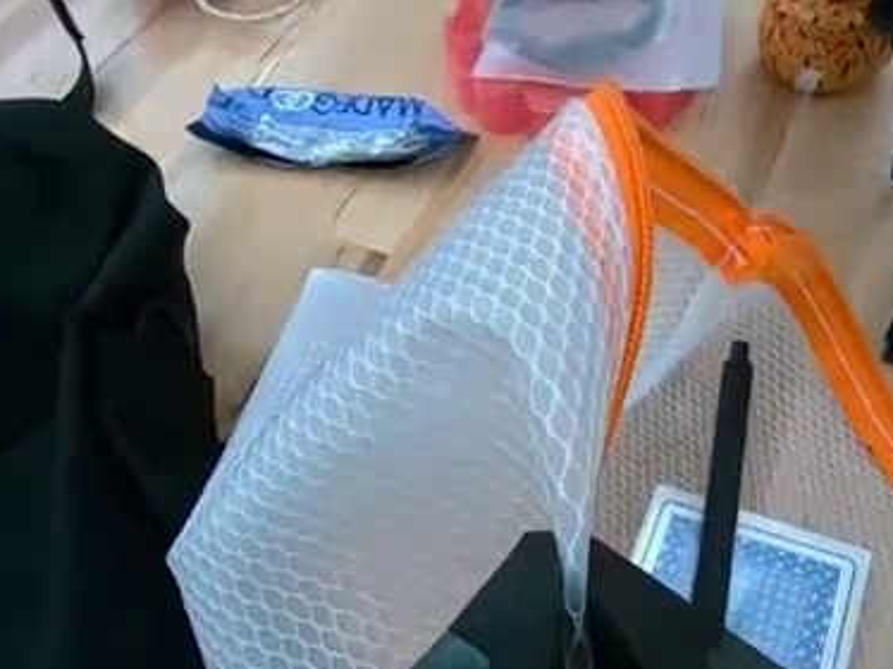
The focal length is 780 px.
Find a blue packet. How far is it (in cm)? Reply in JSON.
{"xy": [294, 127], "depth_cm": 36.1}
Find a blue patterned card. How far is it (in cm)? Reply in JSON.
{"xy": [801, 572], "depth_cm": 24.4}
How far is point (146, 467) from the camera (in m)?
0.220
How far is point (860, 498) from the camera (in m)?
0.256
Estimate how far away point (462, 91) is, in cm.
36.3
